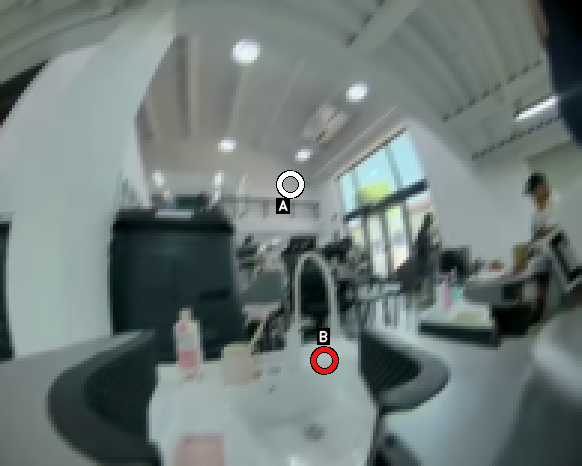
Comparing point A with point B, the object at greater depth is point A.
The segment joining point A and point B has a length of 6.9 meters.
